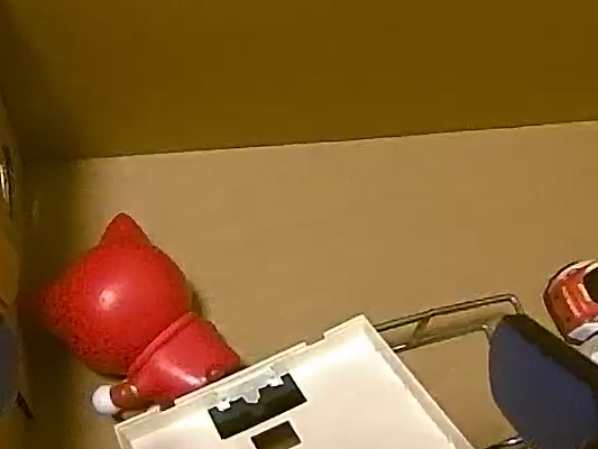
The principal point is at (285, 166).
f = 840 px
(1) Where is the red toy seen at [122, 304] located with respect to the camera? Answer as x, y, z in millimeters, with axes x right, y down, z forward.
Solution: (-42, 57, 257)
